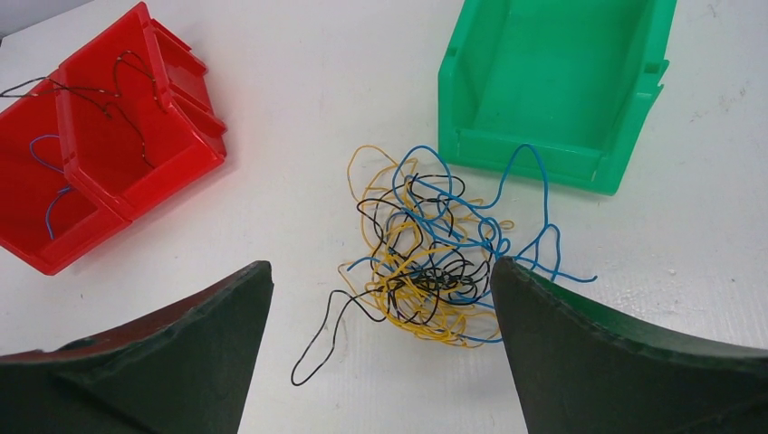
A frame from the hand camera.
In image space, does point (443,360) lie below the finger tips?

Yes.

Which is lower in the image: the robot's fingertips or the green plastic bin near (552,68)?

The robot's fingertips.

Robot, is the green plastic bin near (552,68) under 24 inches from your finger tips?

Yes.

